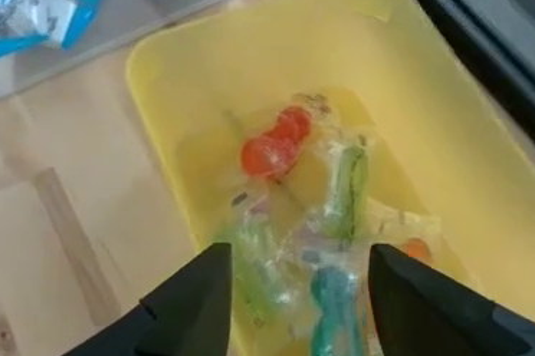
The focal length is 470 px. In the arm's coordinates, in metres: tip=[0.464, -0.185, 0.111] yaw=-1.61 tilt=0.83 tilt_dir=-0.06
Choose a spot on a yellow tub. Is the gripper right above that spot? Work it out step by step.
Yellow tub: pixel (459, 208)
Spot straight below the gripper: (287, 344)
Offset right in the image ≈ 0.081 m
Offset up in the image ≈ 0.059 m
Image right, in the arm's axes = (cos(yaw), sin(yaw)) = (cos(-1.61), sin(-1.61)) = (-0.039, -0.999)
Image up, in the arm's axes = (-sin(yaw), cos(yaw)) = (0.999, -0.039)
Move = offset right * image right + offset up * image up = 0.081 * (-0.039, -0.999) + 0.059 * (0.999, -0.039) = (0.056, -0.083) m
New position = tip + move = (0.464, -0.185) + (0.056, -0.083) = (0.520, -0.268) m
Distance to move = sqrt(0.056^2 + (-0.083)^2) = 0.100 m
Lined up (within 0.02 m)? 0.100 >= 0.02, so no
